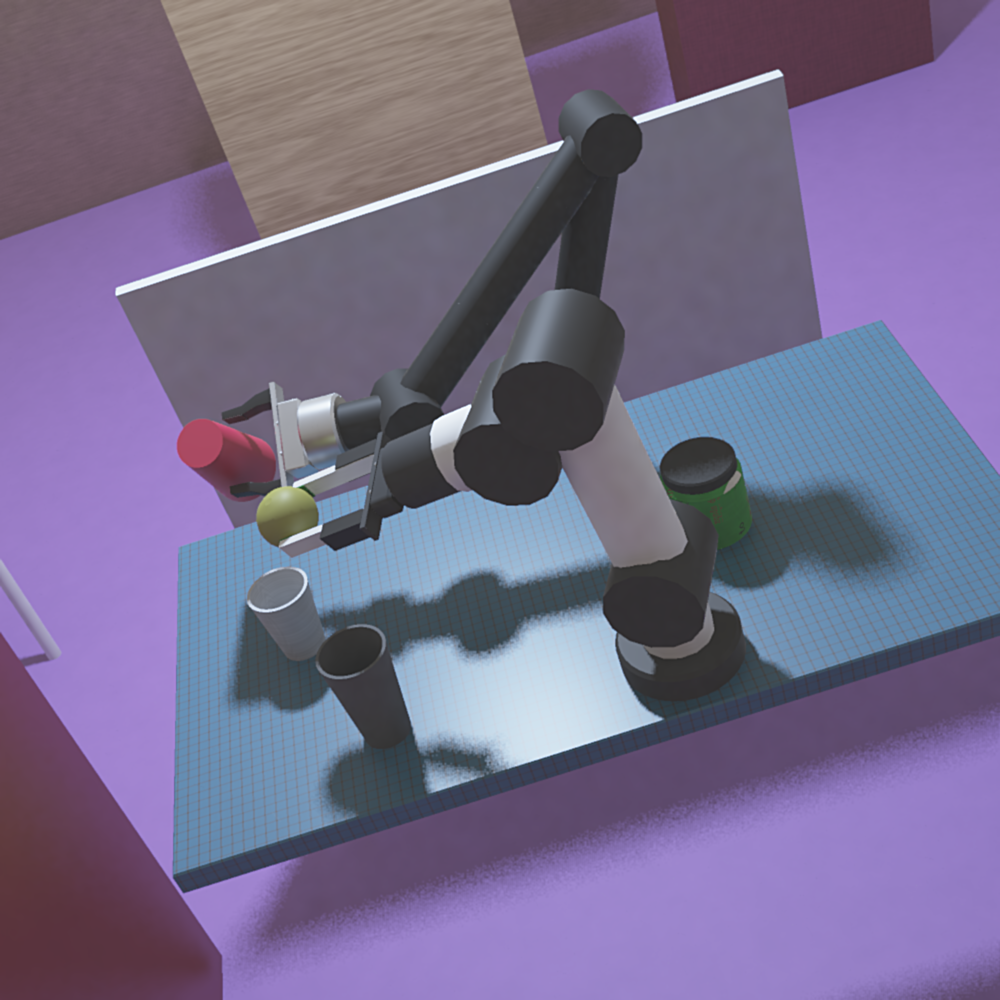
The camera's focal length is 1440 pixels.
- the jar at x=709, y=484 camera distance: 1.44 m
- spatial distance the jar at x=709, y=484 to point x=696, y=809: 0.93 m
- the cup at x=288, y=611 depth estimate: 1.49 m
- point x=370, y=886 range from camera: 2.28 m
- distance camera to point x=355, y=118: 3.14 m
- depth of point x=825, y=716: 2.30 m
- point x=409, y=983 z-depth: 2.12 m
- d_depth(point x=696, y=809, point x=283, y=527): 0.86 m
